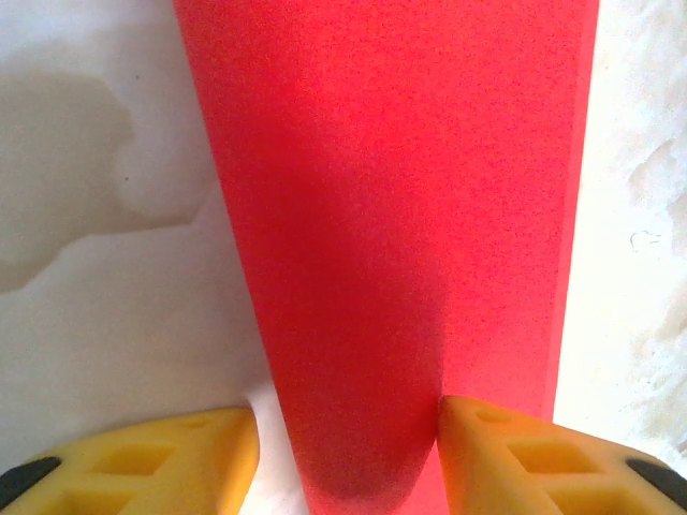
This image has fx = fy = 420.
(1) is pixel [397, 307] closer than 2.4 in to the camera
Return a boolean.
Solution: False
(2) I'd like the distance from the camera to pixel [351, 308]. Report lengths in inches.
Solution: 3.1
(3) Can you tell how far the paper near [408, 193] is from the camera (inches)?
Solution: 3.0
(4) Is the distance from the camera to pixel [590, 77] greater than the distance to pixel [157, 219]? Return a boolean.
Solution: True
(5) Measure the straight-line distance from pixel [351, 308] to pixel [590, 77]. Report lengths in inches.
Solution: 2.8
